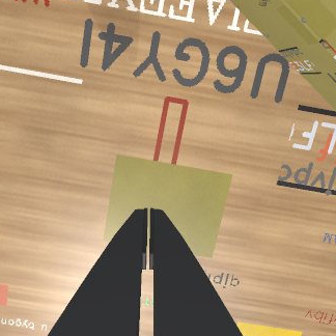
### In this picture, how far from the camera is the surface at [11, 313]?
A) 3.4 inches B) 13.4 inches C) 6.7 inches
C)

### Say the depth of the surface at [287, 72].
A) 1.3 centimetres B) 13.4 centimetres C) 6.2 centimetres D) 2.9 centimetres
B)

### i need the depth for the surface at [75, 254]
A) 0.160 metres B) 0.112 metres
A)

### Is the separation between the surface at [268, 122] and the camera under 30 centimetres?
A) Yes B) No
A)

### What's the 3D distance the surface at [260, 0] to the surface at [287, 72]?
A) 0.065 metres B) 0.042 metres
B)

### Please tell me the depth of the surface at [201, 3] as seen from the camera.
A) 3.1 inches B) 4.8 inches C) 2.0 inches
B)

